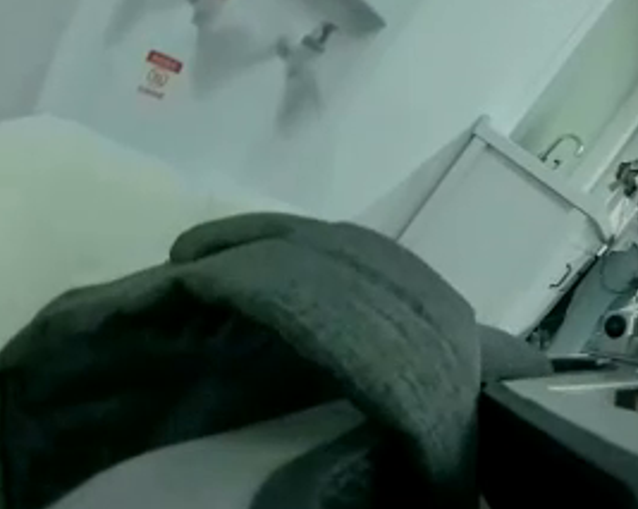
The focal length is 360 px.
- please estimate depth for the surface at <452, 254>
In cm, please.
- 110.6 centimetres
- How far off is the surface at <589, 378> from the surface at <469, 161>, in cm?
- 104.0 centimetres
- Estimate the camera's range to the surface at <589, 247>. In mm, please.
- 1039 millimetres
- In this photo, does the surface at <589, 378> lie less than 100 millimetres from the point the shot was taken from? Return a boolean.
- False
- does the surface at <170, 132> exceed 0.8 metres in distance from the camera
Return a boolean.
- False
